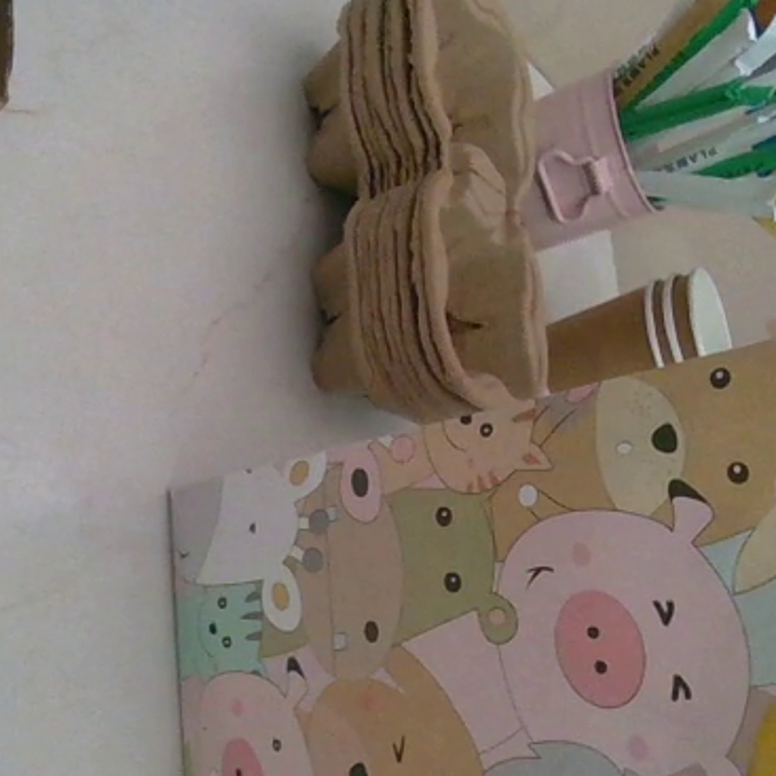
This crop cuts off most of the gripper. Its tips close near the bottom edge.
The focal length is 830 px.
1. whats the distance to the bag near (595, 654) from the gripper fingers
I need it in m. No need to be exact.
The fingertips are 0.12 m from the bag near (595, 654).
